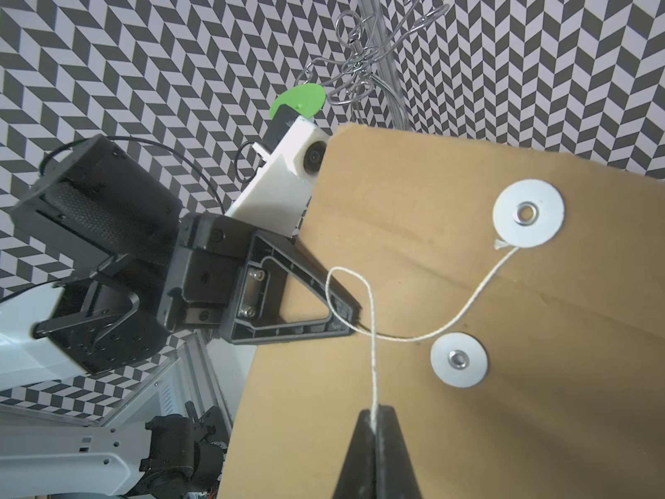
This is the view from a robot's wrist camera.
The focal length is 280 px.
The file bag at (544,411) has a depth from the camera of 9.4 centimetres.
The spot at pixel (545,141) has a depth from the camera of 47.6 centimetres.
The spot at pixel (427,213) has a depth from the camera of 12.6 centimetres.
The spot at pixel (468,420) has a depth from the camera of 10.8 centimetres.
The spot at pixel (173,138) has a depth from the camera of 53.8 centimetres.
The spot at pixel (584,123) has a depth from the camera of 40.8 centimetres.
Along the camera's viewing axis, the spot at pixel (567,357) is 9.3 centimetres out.
The spot at pixel (501,87) is at a depth of 48.9 centimetres.
